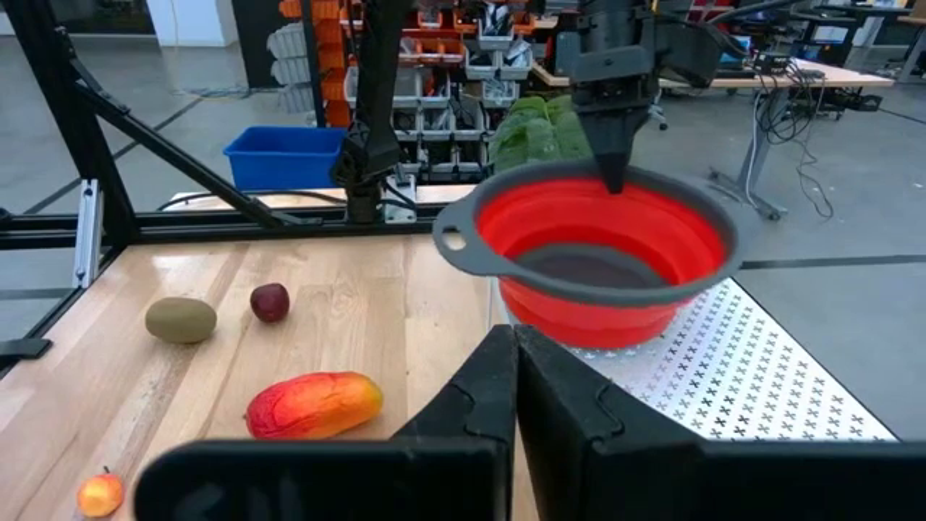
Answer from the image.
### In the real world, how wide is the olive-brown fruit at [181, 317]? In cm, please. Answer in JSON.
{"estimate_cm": 5}

